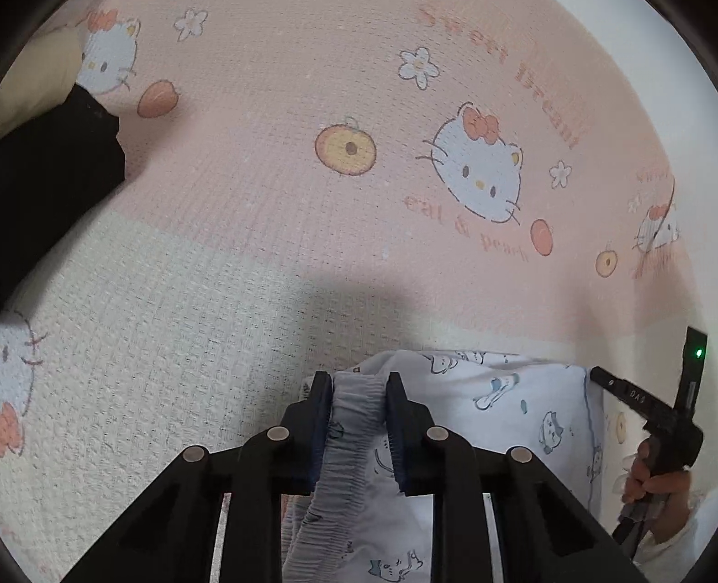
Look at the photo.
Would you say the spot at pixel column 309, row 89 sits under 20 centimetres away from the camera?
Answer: no
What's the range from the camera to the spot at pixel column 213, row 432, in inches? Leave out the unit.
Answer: 4.7
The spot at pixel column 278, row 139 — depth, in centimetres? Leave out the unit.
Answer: 25.6
